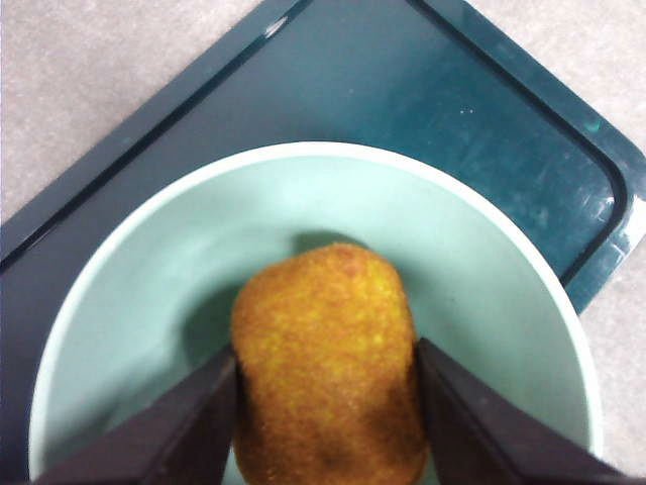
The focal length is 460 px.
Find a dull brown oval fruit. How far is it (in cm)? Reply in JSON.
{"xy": [321, 325], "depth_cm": 10.4}
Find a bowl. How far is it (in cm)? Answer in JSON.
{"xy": [142, 317], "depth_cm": 12.6}
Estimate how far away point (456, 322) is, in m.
0.14
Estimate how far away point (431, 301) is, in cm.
14.4
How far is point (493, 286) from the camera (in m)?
0.12
